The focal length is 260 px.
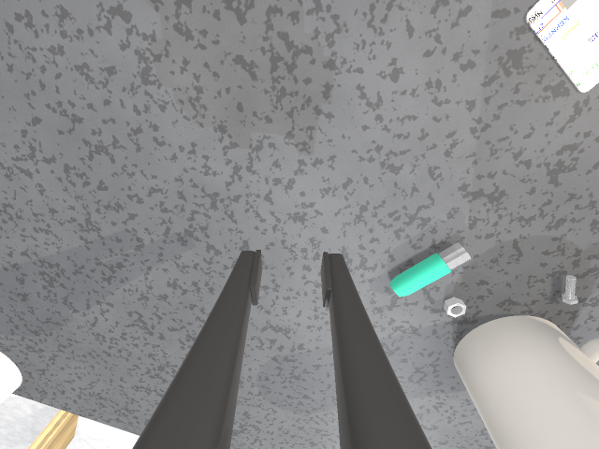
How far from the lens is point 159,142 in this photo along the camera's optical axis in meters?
0.166

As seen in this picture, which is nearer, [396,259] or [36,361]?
[396,259]

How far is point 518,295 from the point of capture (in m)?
0.197

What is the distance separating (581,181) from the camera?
0.518ft

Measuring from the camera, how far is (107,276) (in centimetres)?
21.7

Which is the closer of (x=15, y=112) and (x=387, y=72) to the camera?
(x=387, y=72)

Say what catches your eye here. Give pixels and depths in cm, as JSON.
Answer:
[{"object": "nut", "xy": [456, 310], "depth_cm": 20.3}, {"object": "mug", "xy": [532, 383], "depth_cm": 16.5}, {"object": "plug", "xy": [429, 270], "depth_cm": 17.9}, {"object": "bolt", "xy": [570, 291], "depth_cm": 18.5}]

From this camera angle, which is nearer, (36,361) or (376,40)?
(376,40)

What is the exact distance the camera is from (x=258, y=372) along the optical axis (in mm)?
257

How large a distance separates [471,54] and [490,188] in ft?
0.255

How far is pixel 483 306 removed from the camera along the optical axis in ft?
0.667

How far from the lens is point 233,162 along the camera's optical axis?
0.168m

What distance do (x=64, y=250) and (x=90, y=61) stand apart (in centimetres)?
14.6

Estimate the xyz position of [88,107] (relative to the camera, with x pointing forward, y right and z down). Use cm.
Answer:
(16.0, -12.9, -7.2)

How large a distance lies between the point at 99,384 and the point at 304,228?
0.978ft

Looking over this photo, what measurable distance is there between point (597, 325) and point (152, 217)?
1.146ft

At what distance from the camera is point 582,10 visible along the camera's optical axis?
0.124m

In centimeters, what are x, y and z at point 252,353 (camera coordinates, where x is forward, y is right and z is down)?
(24.5, -4.4, 12.1)
